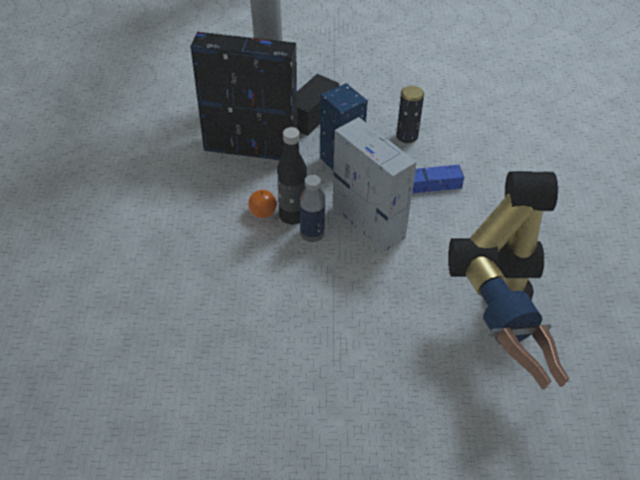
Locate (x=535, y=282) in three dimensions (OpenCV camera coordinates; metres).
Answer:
(0.431, 0.085, 1.592)

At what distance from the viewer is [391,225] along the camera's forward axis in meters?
1.59

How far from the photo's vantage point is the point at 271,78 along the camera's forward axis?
1642 millimetres

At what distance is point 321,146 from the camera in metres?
1.79

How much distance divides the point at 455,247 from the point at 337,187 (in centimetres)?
35.8

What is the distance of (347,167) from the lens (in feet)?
5.21

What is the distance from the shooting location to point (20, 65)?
2.03 meters

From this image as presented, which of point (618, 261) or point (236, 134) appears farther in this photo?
point (236, 134)

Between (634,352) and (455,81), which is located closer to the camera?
(634,352)

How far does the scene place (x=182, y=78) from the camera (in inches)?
79.01

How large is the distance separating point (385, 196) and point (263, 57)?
0.38 metres

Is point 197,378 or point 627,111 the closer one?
point 197,378

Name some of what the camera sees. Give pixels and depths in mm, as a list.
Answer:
- bottle (312, 210): 1581 mm

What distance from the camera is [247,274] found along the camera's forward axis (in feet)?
5.24

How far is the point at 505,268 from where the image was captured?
4.744 ft

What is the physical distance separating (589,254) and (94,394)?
3.325 ft

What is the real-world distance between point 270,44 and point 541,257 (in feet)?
2.25

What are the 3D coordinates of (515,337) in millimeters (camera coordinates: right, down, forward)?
(314, 156, 1277)
